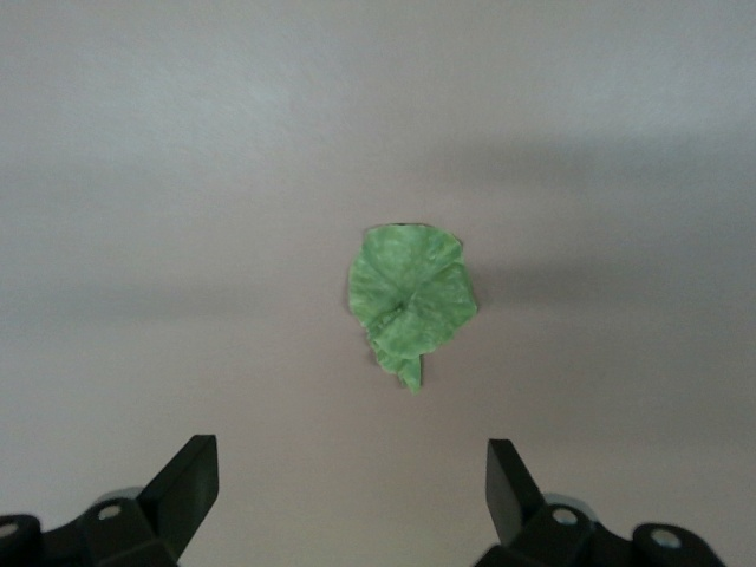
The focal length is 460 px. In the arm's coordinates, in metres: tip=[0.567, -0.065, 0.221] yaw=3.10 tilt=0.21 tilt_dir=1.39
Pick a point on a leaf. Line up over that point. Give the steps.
Leaf: at (410, 288)
Spot straight below the gripper: (376, 284)
Offset right in the image ≈ 0.027 m
Offset up in the image ≈ -0.004 m
Image right, in the arm's axes = (cos(yaw), sin(yaw)) = (cos(3.10), sin(3.10)) = (-0.999, 0.042)
Image up, in the arm's axes = (-sin(yaw), cos(yaw)) = (-0.042, -0.999)
Move = offset right * image right + offset up * image up = 0.027 * (-0.999, 0.042) + (-0.004) * (-0.042, -0.999) = (-0.027, 0.005) m
New position = tip + move = (0.567, -0.065) + (-0.027, 0.005) = (0.540, -0.060) m
Distance to move = sqrt((-0.027)^2 + 0.005^2) = 0.027 m
Lined up before moving (within 0.02 m)? 0.027 >= 0.02, so no
